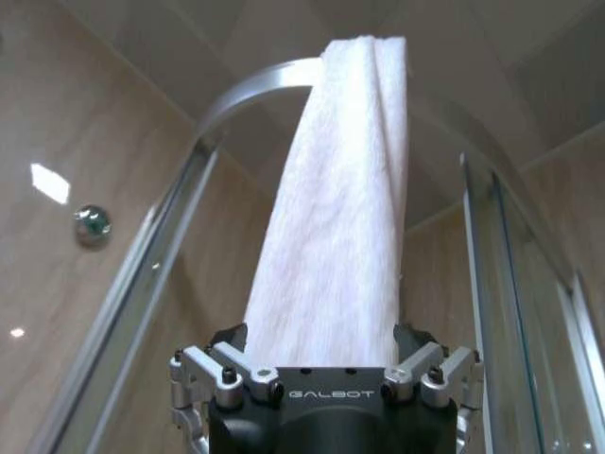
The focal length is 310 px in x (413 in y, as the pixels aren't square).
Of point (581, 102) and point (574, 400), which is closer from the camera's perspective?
point (574, 400)

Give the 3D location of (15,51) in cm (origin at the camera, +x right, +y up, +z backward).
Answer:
(-82.1, 38.3, -87.1)

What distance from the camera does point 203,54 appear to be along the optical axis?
100.8 cm

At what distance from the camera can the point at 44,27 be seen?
3.073 feet

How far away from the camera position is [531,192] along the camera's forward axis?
3.159 ft

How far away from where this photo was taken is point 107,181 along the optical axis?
3.027 ft

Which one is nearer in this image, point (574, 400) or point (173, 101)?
point (574, 400)

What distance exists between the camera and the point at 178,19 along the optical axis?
3.134 ft

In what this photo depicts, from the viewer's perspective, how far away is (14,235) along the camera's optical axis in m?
0.760

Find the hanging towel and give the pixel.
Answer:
(336,217)

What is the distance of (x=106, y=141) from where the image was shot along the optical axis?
954 millimetres

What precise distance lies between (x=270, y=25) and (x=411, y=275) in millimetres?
797

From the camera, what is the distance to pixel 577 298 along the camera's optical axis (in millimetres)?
740

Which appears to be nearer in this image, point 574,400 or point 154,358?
point 574,400

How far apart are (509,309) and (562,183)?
0.629 m

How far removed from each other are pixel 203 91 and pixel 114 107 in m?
0.287

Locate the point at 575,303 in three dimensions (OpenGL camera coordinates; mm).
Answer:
(659, -131, -739)

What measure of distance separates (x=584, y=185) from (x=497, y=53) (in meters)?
0.374
